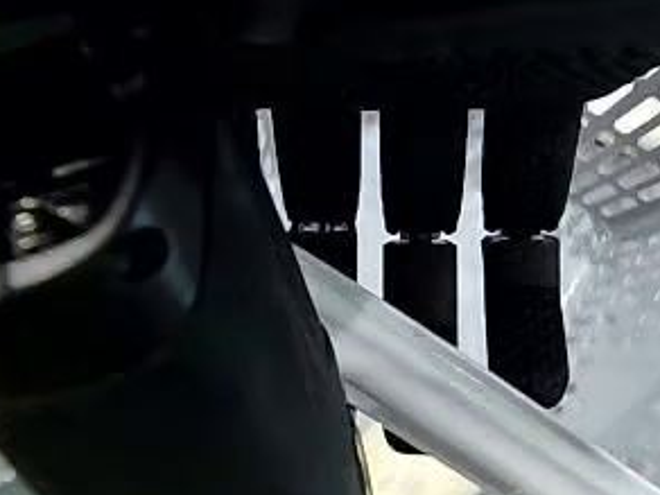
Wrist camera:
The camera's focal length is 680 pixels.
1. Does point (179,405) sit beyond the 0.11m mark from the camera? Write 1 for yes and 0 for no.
0
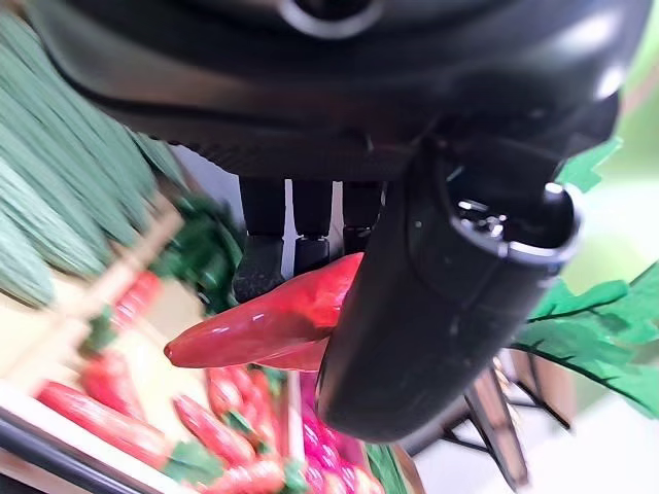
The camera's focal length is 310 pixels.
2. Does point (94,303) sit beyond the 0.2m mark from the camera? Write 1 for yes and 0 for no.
1
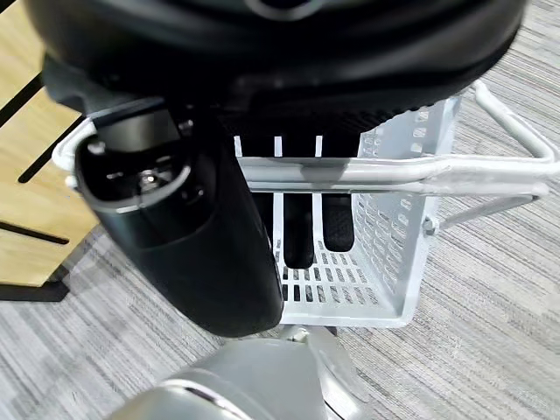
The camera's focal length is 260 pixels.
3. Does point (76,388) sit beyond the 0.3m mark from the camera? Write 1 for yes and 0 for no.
1
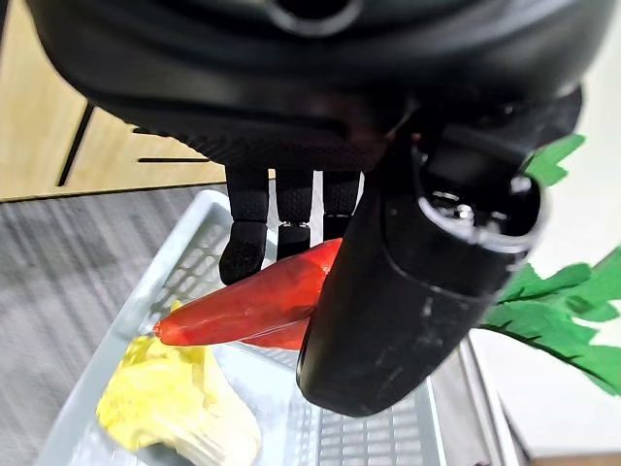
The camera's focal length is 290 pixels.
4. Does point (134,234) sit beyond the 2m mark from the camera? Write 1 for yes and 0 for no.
0
